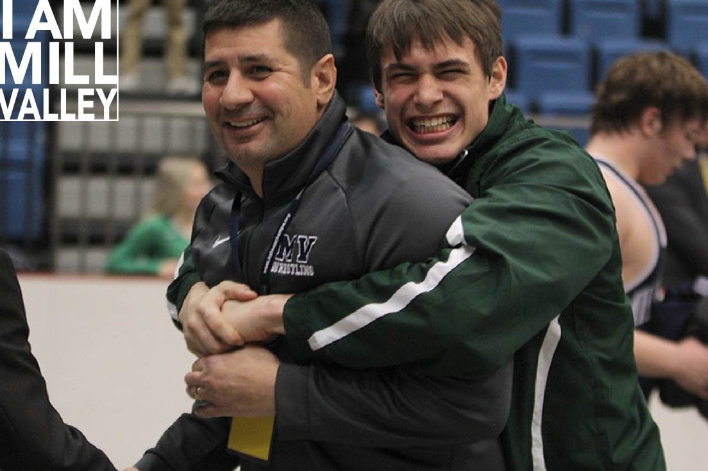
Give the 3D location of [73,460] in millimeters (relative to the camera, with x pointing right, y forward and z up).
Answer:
(-454, 3599, -365)

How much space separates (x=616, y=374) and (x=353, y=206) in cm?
61

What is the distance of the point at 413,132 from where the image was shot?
13.2 ft

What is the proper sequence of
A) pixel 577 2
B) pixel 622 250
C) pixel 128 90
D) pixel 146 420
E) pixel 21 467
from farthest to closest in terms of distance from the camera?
pixel 577 2 → pixel 128 90 → pixel 146 420 → pixel 622 250 → pixel 21 467

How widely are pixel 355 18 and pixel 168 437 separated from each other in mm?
8969

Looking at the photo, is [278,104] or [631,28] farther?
[631,28]

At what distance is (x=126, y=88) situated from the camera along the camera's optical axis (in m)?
12.8

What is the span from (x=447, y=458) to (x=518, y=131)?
67cm

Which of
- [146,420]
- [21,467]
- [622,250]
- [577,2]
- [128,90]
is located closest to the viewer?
[21,467]

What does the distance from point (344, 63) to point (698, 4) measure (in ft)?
10.9

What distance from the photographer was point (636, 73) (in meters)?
5.88

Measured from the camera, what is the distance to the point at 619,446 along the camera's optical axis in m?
3.76

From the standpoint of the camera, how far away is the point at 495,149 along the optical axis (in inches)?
151

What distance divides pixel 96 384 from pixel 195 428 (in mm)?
5861

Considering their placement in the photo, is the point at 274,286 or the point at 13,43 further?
the point at 13,43

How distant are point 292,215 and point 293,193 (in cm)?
6

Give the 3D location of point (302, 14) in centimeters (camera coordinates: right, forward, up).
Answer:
(-9, 364, 36)

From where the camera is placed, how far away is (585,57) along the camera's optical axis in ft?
46.8

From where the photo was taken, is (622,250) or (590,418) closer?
(590,418)

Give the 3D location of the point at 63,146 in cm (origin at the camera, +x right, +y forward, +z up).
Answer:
(-142, 1081, 43)

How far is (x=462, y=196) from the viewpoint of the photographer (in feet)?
11.6

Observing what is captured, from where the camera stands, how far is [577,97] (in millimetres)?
13591

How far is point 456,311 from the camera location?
3247 millimetres
